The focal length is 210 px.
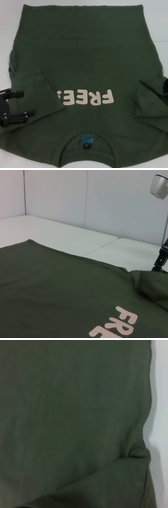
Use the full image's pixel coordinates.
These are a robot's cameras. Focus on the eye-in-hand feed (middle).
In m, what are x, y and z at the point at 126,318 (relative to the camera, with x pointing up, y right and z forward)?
(-0.125, 0.081, 0.409)

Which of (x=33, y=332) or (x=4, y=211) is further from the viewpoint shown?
(x=4, y=211)

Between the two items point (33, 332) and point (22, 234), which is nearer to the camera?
point (33, 332)

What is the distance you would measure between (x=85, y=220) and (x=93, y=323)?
2.234 ft

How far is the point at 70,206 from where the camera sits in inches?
40.52

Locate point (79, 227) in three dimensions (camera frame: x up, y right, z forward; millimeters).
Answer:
(128, -23, 1032)

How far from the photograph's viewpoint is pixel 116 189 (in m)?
0.882

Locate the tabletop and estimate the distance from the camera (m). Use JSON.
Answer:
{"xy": [101, 245], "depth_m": 0.818}

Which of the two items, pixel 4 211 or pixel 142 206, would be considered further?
pixel 4 211

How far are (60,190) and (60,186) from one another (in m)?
0.016

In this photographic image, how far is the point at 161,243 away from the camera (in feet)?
2.772

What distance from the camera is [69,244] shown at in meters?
0.806

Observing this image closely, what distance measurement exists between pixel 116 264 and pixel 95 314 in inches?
10.43

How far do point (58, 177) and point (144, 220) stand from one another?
1.480ft

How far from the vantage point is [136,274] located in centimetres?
56.5

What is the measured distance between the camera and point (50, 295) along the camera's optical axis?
469mm

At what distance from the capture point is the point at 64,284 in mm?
518

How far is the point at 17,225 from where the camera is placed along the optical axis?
989mm
